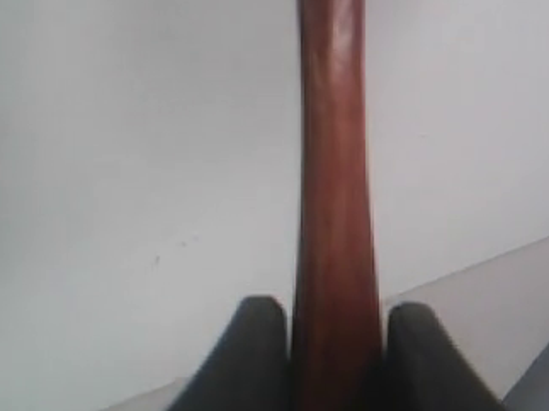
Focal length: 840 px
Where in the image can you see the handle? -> (335, 111)
